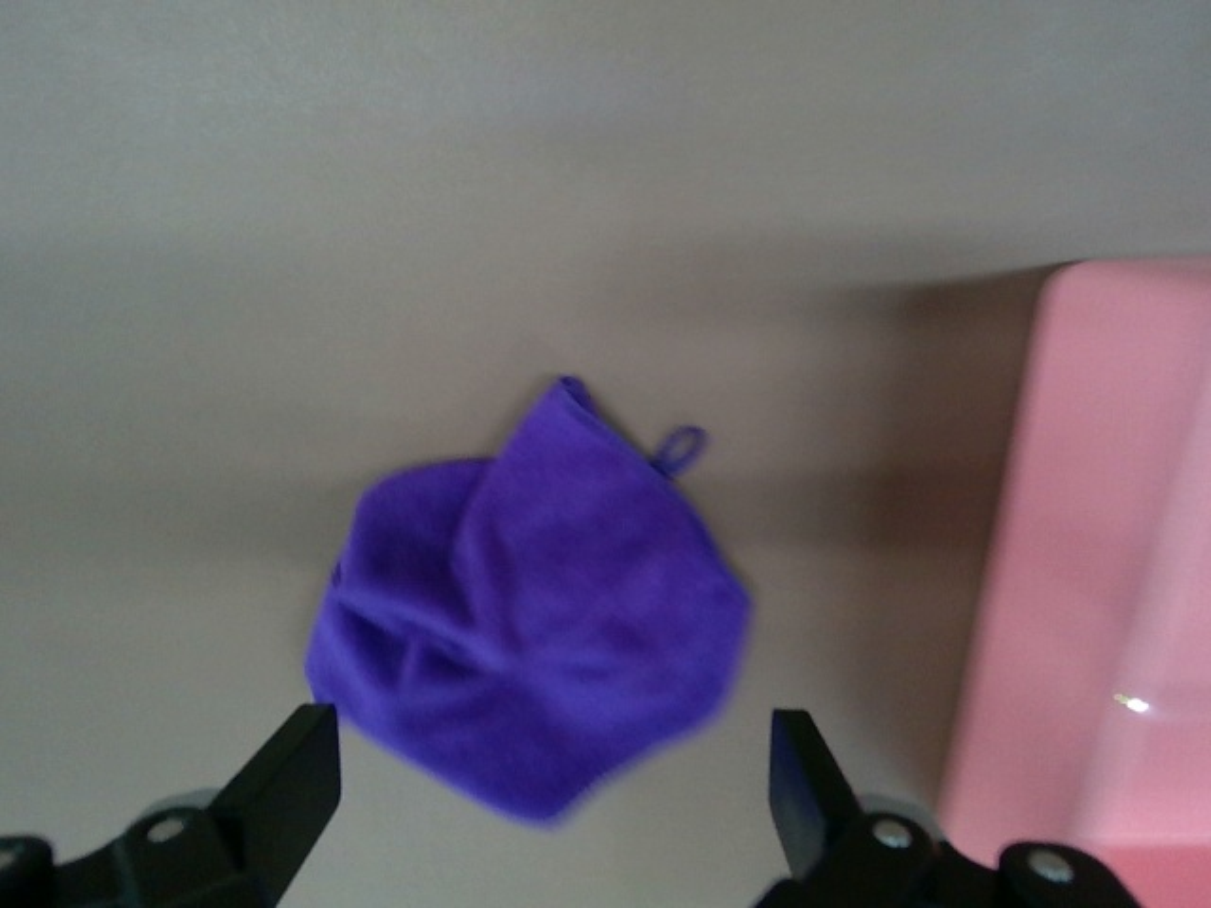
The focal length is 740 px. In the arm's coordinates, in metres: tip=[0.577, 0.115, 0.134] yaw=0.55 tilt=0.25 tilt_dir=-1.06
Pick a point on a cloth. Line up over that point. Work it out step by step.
Cloth: at (526, 646)
Spot straight below the gripper: (582, 486)
Error right in the image: about -0.025 m
Error up in the image: about -0.071 m
Image right, in the arm's axes = (cos(yaw), sin(yaw)) = (cos(0.55), sin(0.55)) = (0.853, 0.523)
Image up, in the arm's axes = (-sin(yaw), cos(yaw)) = (-0.523, 0.853)
Move = error right * image right + error up * image up = -0.025 * (0.853, 0.523) + (-0.071) * (-0.523, 0.853) = (0.016, -0.074) m
Goal = tip + move = (0.577, 0.115) + (0.016, -0.074) = (0.593, 0.041) m
Distance to move = sqrt(0.016^2 + (-0.074)^2) = 0.076 m
Lined up before the move (within 0.02 m)? 0.076 >= 0.02, so no
